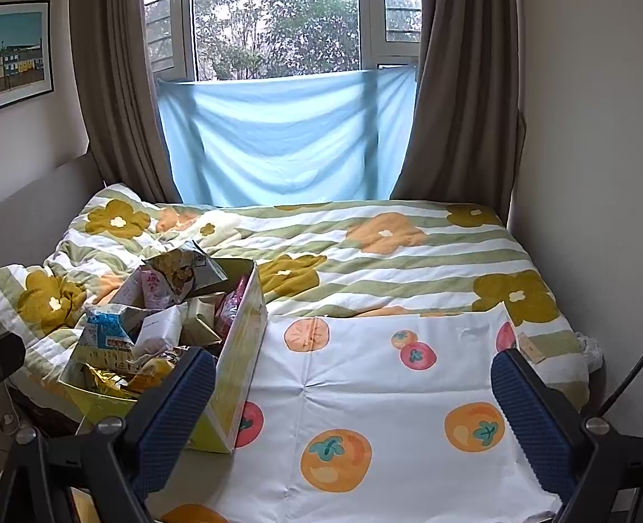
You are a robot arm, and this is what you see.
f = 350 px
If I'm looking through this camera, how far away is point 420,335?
~565 mm
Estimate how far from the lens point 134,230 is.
~1307 mm
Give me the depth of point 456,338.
~544 mm
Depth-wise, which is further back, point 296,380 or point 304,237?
Point 304,237
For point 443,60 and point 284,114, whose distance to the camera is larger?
Point 284,114
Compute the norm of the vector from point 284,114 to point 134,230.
~881 mm
